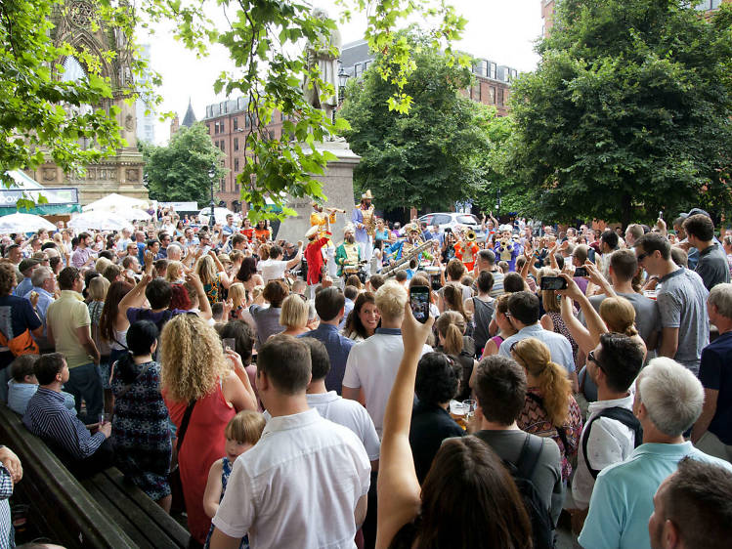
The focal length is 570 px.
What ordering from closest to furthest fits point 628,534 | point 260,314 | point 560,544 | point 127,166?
point 628,534
point 560,544
point 260,314
point 127,166

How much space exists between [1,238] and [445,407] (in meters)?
17.9

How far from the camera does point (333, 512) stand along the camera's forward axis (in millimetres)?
2510

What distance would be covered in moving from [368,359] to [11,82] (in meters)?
5.31

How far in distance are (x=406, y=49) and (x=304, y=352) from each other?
5.72 metres

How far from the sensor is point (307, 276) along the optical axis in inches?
523

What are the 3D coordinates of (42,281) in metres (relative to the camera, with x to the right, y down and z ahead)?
(-4.27, 0.10, 7.50)

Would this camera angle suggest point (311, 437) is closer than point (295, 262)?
Yes

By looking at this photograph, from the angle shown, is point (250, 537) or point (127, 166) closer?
point (250, 537)

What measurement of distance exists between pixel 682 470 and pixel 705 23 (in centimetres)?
2631

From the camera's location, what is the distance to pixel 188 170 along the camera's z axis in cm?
6374

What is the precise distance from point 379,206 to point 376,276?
32.4 m

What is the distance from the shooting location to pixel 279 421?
2.46m

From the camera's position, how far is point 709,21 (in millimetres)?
23206

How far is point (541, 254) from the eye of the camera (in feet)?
46.2

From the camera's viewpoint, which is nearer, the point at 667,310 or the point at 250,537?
the point at 250,537

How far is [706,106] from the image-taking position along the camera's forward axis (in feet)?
71.9

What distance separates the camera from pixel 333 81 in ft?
51.2

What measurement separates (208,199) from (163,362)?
68803 millimetres

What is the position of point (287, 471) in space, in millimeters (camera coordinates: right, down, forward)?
(-325, 818, 2362)

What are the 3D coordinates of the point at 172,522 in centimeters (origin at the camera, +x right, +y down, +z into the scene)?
(-128, 164, 376)

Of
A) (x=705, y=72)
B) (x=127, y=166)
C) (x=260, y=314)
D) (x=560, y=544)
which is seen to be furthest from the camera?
(x=127, y=166)

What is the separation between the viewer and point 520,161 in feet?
86.3
